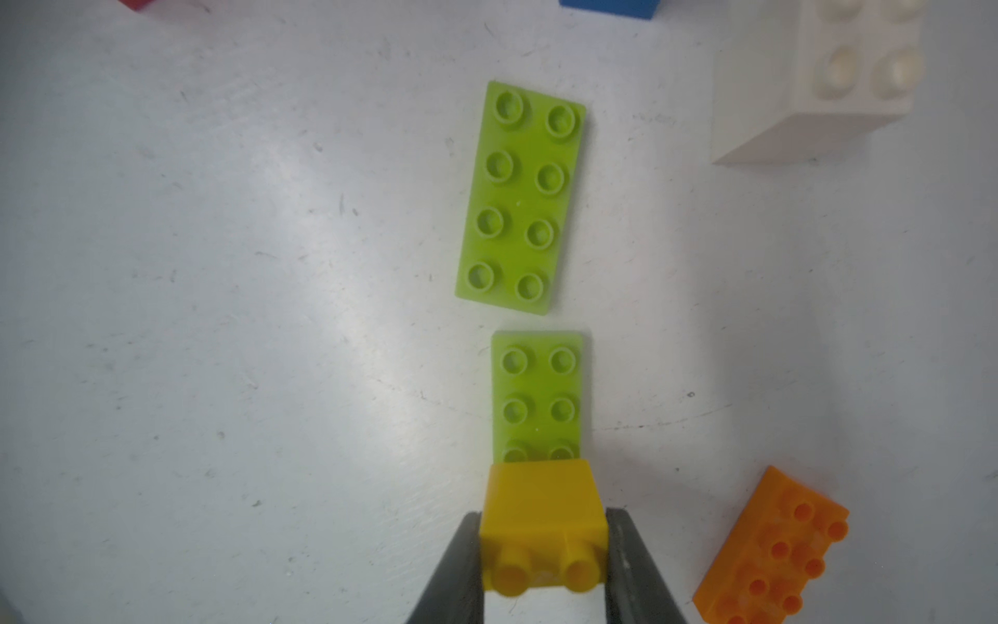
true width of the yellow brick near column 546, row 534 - 0.03 meters
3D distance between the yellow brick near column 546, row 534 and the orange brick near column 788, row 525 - 0.11 meters
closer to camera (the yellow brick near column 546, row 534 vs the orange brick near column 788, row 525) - The yellow brick
